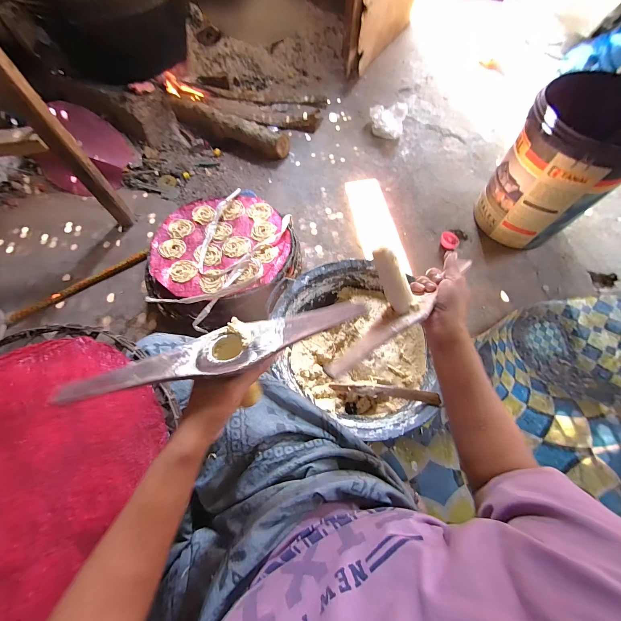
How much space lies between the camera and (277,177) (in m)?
1.109

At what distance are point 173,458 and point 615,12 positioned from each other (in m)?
2.270

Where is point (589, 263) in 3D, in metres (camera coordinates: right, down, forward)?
(0.919, -0.154, 0.934)

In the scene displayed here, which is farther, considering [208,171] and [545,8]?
[545,8]

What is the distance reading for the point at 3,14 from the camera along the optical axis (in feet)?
3.993

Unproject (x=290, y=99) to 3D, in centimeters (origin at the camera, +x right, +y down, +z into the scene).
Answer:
(-9.1, -96.0, 129.1)

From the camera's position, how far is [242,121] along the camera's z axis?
1.108 metres

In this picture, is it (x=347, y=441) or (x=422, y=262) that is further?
(x=422, y=262)

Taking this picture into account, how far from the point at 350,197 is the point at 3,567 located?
1.105 metres

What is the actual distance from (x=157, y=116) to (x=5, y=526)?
1.324m

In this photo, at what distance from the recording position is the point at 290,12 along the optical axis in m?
1.470

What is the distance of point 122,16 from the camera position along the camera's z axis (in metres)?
0.922

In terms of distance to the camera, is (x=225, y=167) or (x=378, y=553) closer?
(x=378, y=553)

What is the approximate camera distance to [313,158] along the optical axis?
1139 millimetres

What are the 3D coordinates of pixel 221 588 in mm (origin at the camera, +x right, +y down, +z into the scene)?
(-98, 306, 312)

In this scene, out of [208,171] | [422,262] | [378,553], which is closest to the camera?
[378,553]

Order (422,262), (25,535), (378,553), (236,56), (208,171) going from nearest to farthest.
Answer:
1. (378,553)
2. (25,535)
3. (422,262)
4. (208,171)
5. (236,56)

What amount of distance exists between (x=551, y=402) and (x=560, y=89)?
786 millimetres

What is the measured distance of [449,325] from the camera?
15.76 inches

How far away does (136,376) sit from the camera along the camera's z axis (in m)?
0.277

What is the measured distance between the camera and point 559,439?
711 mm

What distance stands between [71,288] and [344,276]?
864 millimetres

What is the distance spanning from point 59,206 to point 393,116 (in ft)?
4.461
